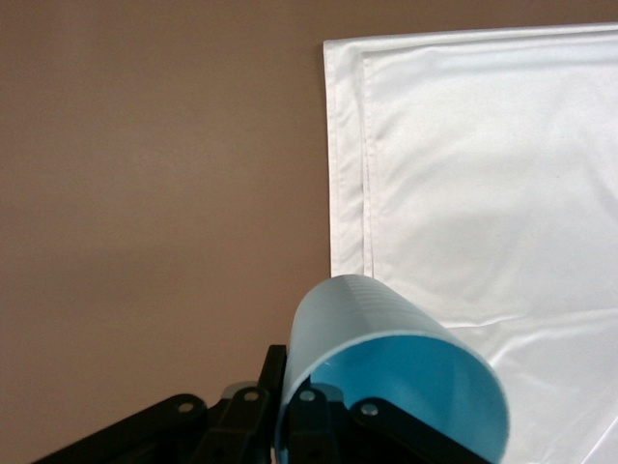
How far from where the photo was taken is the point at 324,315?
0.14 m

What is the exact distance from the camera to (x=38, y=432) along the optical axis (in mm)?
523

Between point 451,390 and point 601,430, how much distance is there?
0.56m

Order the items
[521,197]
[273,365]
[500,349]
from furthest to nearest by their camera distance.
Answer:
[500,349]
[521,197]
[273,365]

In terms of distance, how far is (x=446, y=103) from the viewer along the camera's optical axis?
448 mm

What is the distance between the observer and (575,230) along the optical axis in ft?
1.58

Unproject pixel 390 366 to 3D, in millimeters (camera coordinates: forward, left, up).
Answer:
(189, -40, -66)

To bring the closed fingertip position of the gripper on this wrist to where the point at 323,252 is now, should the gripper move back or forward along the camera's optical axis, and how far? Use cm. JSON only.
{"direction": "forward", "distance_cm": 32.0}

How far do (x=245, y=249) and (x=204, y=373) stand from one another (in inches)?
7.28

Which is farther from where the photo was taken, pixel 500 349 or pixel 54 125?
pixel 500 349

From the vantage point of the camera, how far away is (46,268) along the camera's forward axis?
1.584ft

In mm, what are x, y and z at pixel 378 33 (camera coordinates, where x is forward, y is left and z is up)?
(437, -78, 238)

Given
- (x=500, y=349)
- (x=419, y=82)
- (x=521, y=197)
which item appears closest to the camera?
(x=419, y=82)

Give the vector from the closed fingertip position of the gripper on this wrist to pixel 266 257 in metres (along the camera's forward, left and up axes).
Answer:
(0.320, 0.048, 0.035)

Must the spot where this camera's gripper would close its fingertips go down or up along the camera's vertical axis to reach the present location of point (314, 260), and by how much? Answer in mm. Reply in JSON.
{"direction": "up", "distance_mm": 31}

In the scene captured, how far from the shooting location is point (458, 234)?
0.48 m

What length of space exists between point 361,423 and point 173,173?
42.5cm

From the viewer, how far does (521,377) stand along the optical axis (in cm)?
51.8

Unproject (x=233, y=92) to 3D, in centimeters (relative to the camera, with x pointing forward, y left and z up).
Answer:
(44.7, 9.5, 17.2)

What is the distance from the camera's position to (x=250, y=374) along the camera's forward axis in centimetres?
51.4

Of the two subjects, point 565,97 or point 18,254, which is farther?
point 18,254

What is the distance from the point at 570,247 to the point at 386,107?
303mm

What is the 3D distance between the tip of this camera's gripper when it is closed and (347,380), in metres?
0.04

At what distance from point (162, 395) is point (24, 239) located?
274 mm

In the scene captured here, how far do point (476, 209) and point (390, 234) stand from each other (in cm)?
11.4

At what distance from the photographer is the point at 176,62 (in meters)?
0.44
